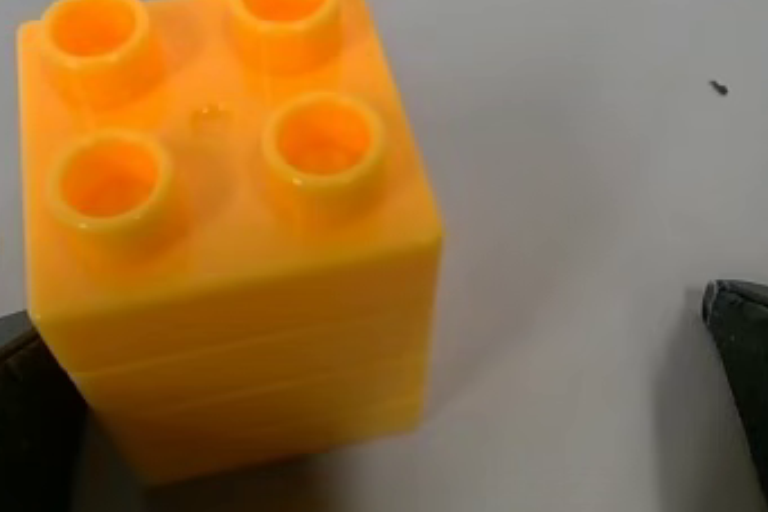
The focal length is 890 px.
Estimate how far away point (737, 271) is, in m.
0.11
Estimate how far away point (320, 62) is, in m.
0.08
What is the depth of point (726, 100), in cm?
12.2
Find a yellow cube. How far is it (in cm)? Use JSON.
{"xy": [224, 226], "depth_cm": 6.9}
